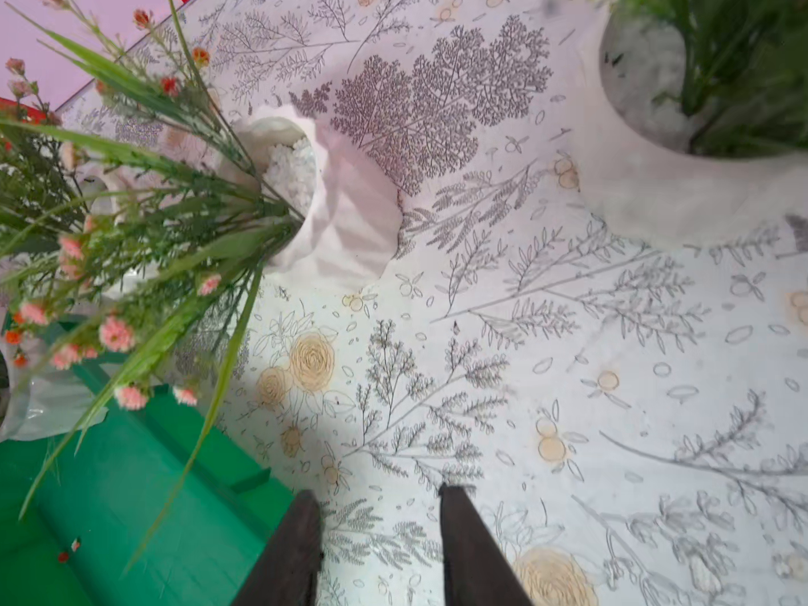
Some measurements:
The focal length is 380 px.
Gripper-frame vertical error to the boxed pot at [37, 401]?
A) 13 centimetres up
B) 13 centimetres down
B
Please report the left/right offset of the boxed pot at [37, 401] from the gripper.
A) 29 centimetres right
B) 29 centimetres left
B
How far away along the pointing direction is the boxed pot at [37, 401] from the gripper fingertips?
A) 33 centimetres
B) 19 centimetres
B
